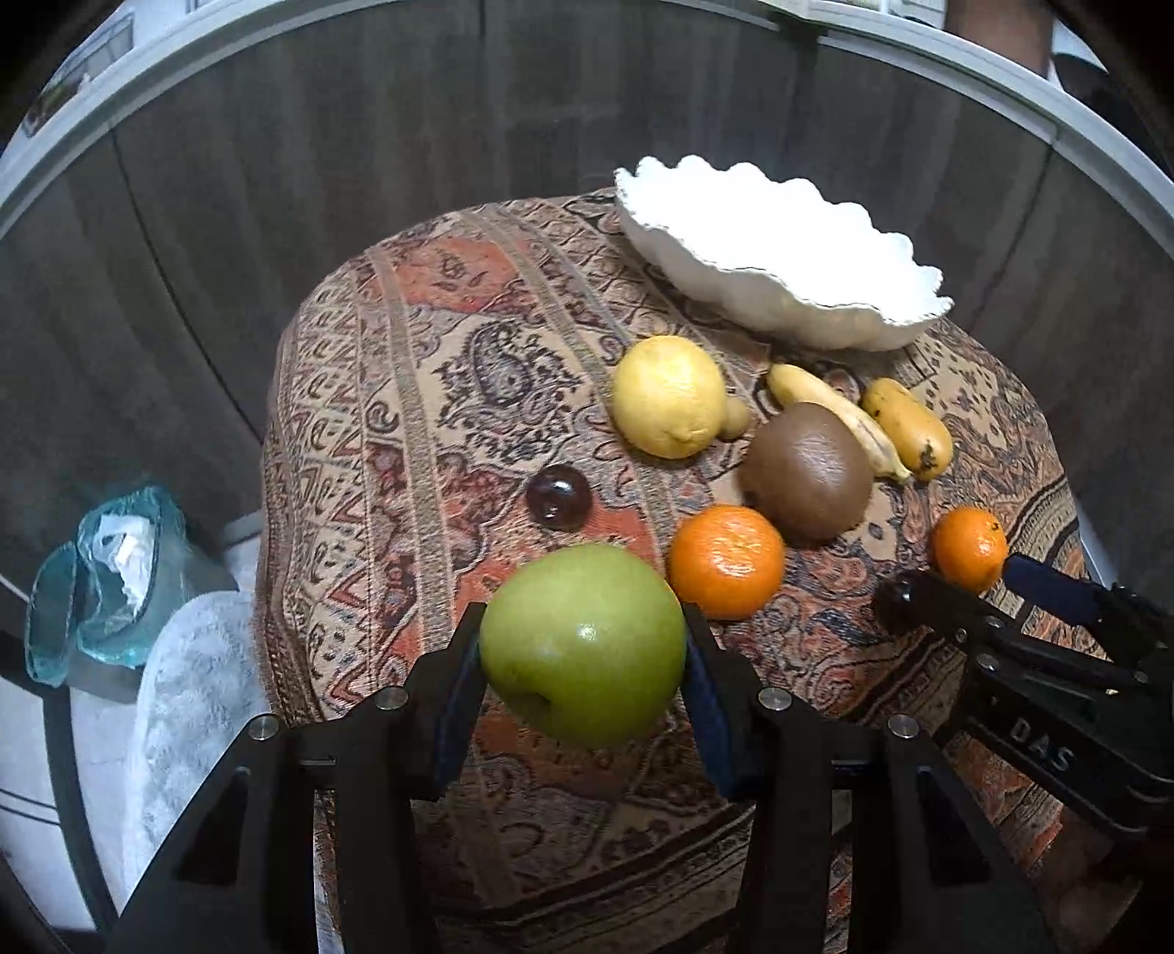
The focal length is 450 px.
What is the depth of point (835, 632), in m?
0.170
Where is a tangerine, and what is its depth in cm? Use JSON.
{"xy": [727, 555], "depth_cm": 15.5}
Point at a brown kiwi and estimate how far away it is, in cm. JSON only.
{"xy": [805, 472], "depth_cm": 17.0}
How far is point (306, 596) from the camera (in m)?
0.167
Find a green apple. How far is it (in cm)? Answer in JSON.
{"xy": [585, 630], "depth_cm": 8.8}
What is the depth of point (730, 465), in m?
0.219
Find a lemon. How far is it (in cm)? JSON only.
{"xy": [666, 385], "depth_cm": 18.3}
